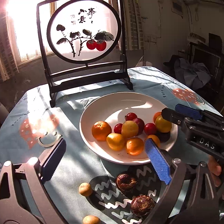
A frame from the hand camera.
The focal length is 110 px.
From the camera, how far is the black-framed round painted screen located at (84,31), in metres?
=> The camera is 0.314 m from the black-framed round painted screen located at (84,31).
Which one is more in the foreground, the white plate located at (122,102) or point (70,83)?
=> The white plate located at (122,102) is nearer the lens.
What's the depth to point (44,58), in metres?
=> About 0.320 m from the camera.
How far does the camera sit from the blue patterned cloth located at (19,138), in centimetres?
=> It's 23.2 cm away.
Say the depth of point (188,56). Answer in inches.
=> 41.2 in or so.
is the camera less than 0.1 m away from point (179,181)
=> Yes.
